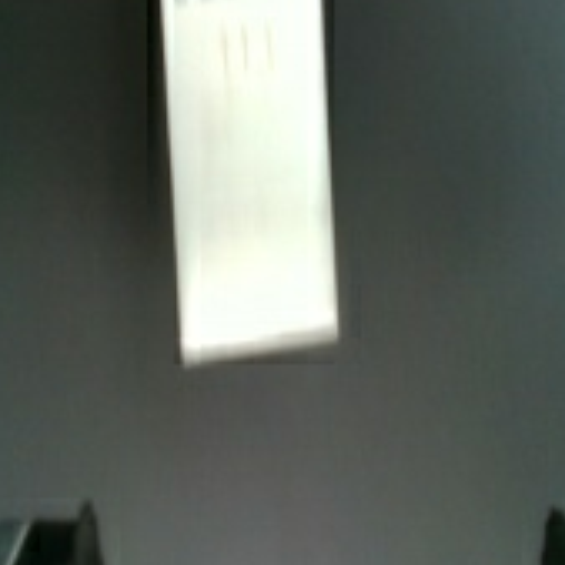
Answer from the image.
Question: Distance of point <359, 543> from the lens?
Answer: Around 0.139 m.

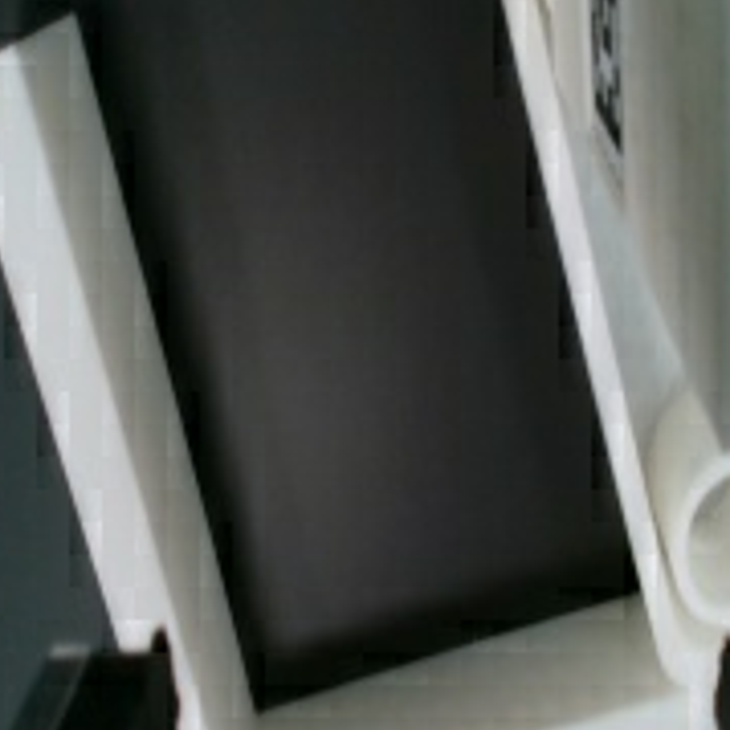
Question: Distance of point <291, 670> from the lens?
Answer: Around 0.245 m.

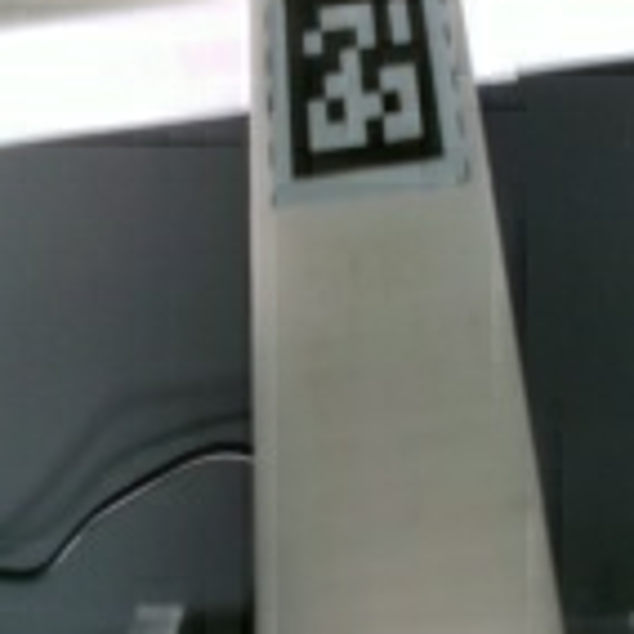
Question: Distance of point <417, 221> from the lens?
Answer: Around 0.087 m.

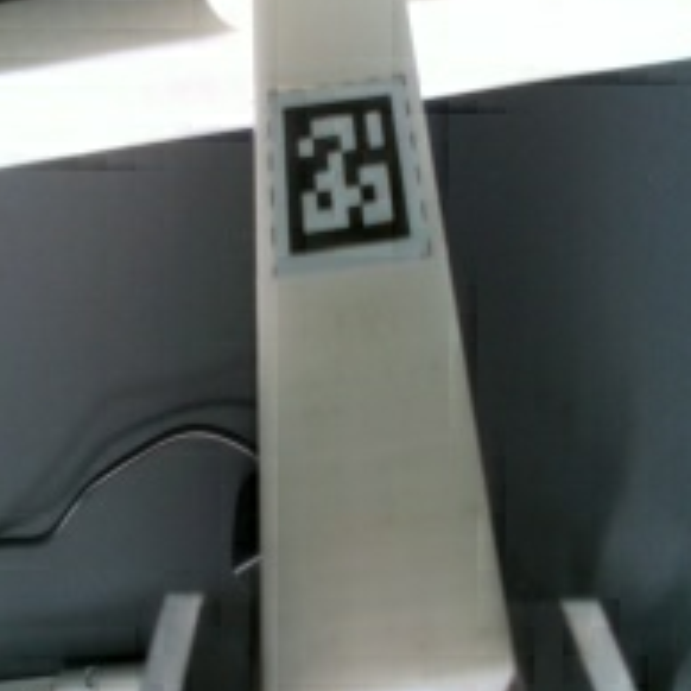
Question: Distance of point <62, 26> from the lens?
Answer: Around 0.191 m.

